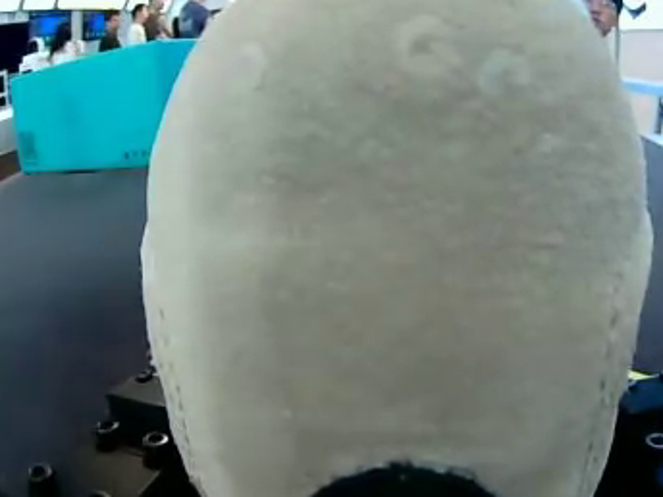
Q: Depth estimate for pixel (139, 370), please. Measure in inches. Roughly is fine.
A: About 6in from the camera.
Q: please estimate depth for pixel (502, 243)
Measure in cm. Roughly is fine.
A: Pixel (502, 243) sits about 4cm away.
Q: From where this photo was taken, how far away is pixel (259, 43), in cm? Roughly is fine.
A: It's about 4cm away.
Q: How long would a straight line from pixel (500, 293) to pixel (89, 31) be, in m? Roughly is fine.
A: Somewhere around 7.45m.
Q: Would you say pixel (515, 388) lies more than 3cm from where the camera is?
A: Yes
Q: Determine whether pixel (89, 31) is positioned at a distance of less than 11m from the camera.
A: Yes
